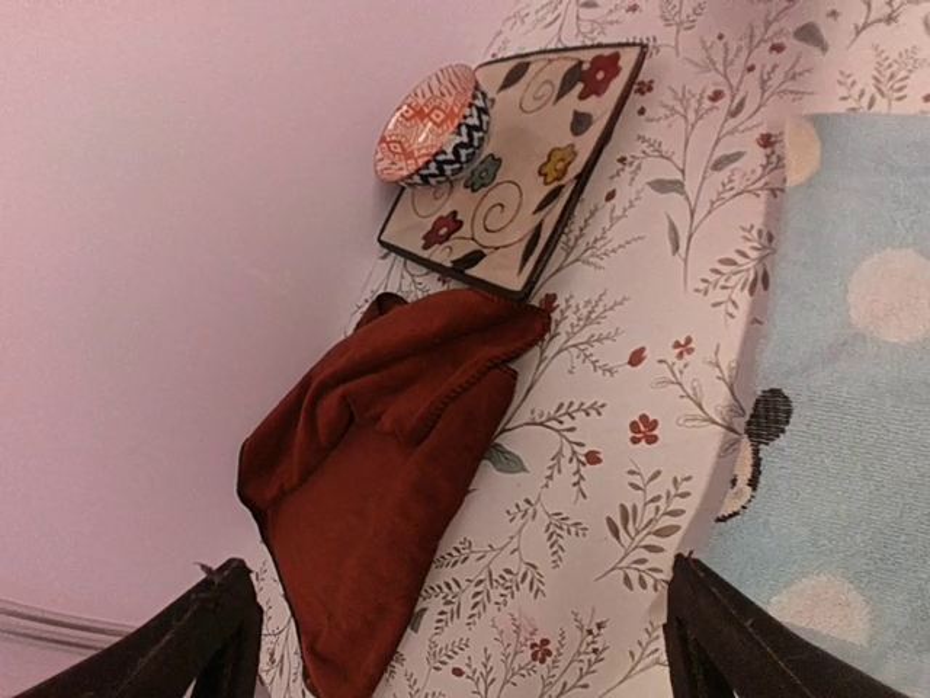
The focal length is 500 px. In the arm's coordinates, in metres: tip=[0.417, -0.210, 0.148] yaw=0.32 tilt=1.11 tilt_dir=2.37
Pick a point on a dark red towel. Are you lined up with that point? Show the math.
Dark red towel: pixel (378, 495)
Going straight down, the gripper lands at: (689, 568)
Offset right in the image ≈ -0.213 m
Offset up in the image ≈ 0.060 m
Image right, in the arm's axes = (cos(yaw), sin(yaw)) = (cos(0.32), sin(0.32)) = (0.949, 0.315)
Image up, in the arm's axes = (-sin(yaw), cos(yaw)) = (-0.315, 0.949)
Move = offset right · image right + offset up · image up = -0.213 · (0.949, 0.315) + 0.060 · (-0.315, 0.949) = (-0.221, -0.010) m
Target = tip + move = (0.417, -0.210) + (-0.221, -0.010) = (0.196, -0.220) m
Length of the move = √((-0.221)² + (-0.010)²) = 0.221 m
Lined up (within 0.02 m)? 0.221 ≥ 0.02, so no
